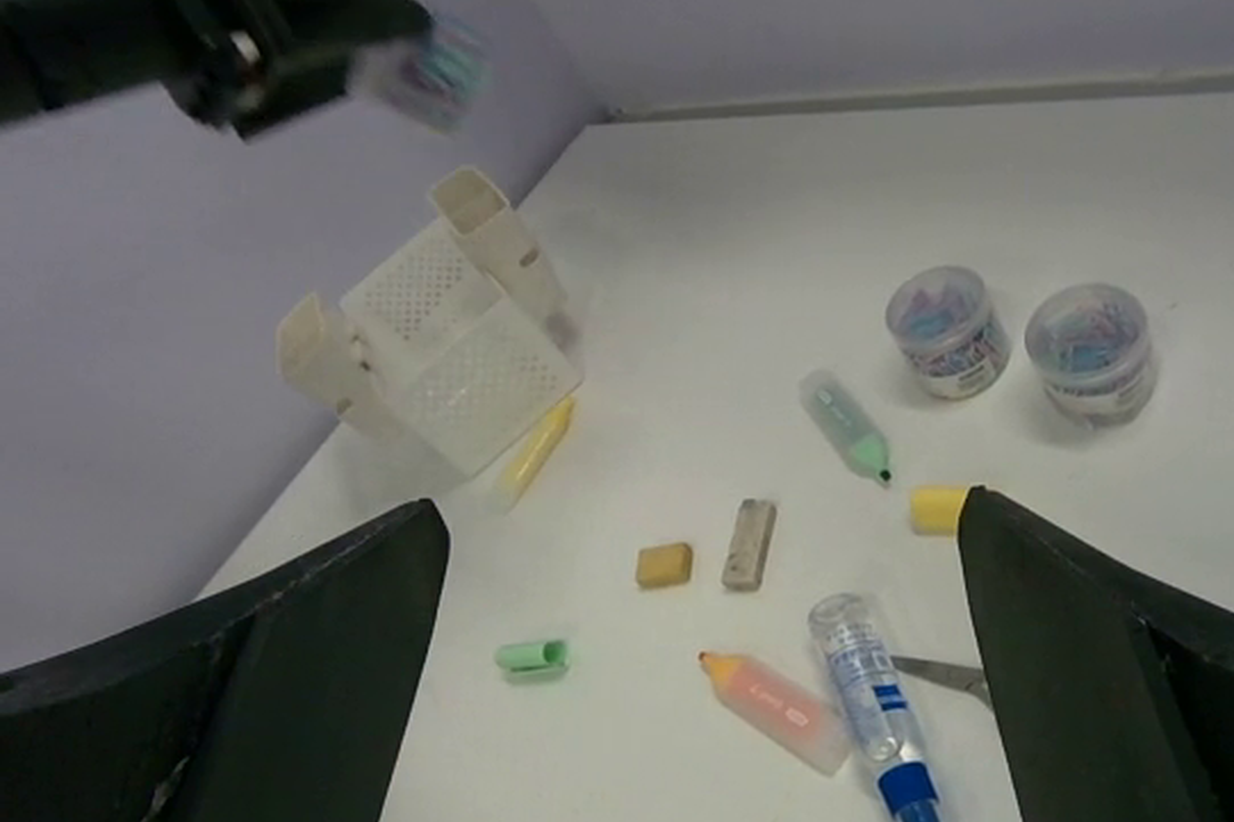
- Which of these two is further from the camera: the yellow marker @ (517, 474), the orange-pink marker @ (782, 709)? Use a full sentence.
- As for the yellow marker @ (517, 474) and the orange-pink marker @ (782, 709), the farther away is the yellow marker.
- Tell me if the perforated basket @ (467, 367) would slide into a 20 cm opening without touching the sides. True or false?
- true
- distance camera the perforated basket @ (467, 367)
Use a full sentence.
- The camera sees the perforated basket @ (467, 367) at a depth of 65.6 cm.
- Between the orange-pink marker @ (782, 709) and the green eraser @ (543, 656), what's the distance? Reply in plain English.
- Straight-line distance, the orange-pink marker @ (782, 709) to the green eraser @ (543, 656): 16.1 cm.
